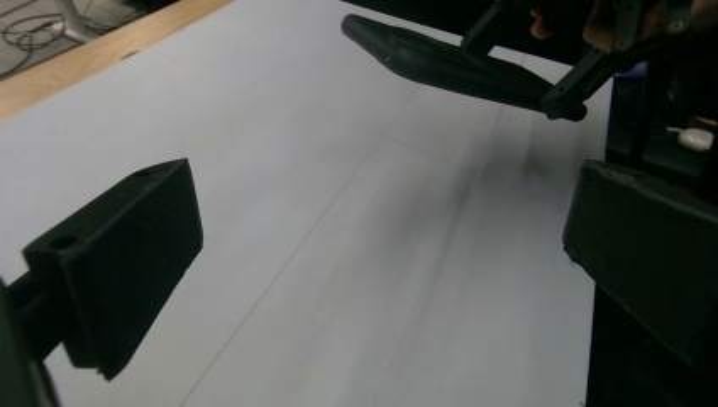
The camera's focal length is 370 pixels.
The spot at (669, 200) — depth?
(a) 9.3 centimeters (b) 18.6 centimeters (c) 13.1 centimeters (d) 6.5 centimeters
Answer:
(d) 6.5 centimeters
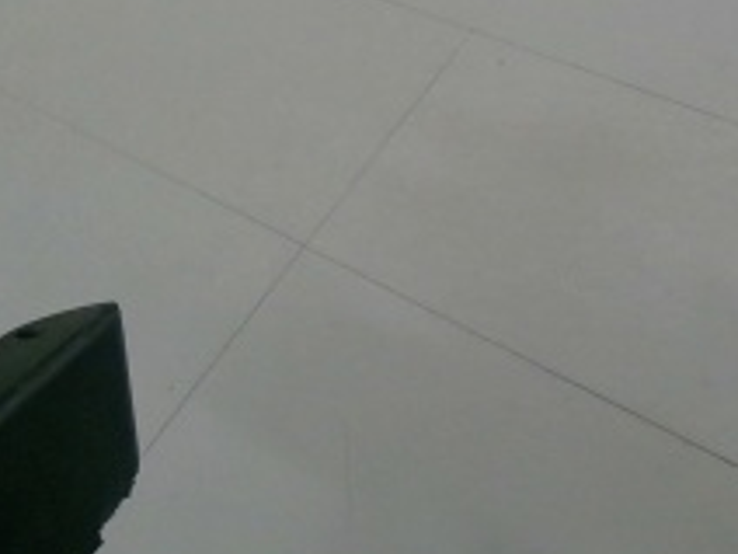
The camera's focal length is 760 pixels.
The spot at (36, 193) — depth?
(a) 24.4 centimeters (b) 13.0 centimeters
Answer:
(a) 24.4 centimeters
